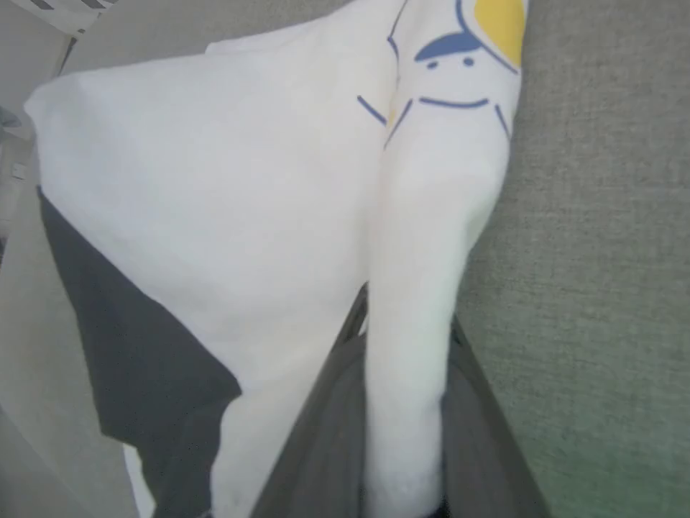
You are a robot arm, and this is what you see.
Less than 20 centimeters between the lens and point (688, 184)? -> Yes.
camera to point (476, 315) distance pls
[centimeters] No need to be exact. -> ~10 centimeters.
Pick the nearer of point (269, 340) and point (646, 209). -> Point (646, 209).
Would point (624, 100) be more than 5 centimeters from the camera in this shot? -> Yes.
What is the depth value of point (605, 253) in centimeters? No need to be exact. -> ~8 centimeters.
